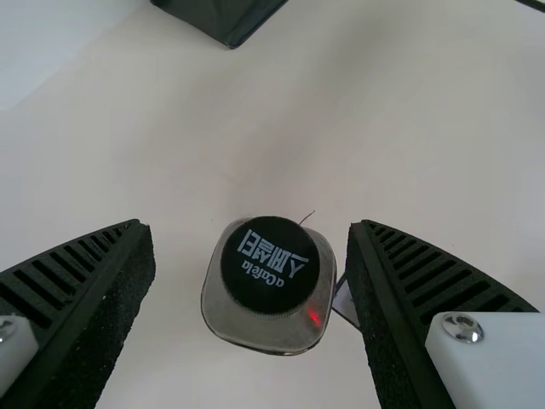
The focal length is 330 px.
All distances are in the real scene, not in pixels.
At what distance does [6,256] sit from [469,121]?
0.47 m

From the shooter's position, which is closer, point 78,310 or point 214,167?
point 78,310

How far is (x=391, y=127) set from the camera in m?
0.34

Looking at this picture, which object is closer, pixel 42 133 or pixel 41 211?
pixel 41 211

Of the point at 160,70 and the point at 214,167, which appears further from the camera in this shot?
the point at 160,70

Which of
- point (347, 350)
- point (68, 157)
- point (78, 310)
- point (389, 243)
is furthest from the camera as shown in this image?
point (68, 157)

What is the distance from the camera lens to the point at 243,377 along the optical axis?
0.850ft

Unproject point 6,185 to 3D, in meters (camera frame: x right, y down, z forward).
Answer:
(-0.256, -0.013, 0.316)

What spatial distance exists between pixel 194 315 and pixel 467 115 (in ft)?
1.11

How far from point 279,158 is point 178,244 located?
12.6 cm

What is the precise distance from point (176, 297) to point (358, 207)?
0.18m

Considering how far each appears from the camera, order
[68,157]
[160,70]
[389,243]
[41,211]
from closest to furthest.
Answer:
[389,243], [41,211], [68,157], [160,70]

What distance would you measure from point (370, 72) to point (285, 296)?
325mm

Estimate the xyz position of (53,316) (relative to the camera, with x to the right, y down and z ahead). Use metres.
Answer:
(-0.049, 0.026, 0.074)

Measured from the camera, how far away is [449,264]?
0.09m

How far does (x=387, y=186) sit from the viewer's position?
321 millimetres

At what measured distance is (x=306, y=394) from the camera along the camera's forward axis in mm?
255

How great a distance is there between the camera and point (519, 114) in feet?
1.16

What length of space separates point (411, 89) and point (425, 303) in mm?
341

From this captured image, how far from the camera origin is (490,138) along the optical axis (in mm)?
342

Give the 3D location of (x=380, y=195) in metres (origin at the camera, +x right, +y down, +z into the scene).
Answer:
(0.103, -0.004, 0.317)

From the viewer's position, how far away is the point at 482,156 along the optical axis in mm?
334

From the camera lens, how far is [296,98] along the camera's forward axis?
357 millimetres
